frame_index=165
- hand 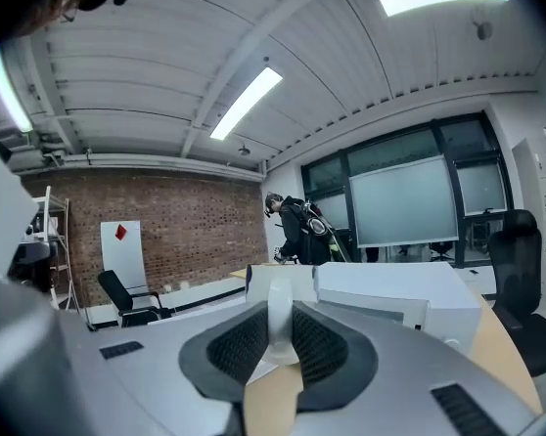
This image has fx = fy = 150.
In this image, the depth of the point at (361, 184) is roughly 2.41 m.
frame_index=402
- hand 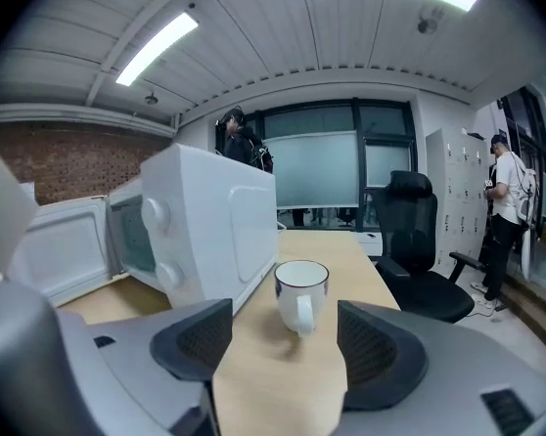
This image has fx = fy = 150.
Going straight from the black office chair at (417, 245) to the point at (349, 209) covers 1.69 m.
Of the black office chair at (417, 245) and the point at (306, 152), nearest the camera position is the black office chair at (417, 245).
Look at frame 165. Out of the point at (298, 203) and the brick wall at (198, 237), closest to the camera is the point at (298, 203).
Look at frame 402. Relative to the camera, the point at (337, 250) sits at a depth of 0.53 m.
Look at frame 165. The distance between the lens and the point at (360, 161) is 2.46 m.
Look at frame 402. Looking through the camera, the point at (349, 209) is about 2.36 m away.
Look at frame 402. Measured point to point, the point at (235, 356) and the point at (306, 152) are 2.71 m apart.
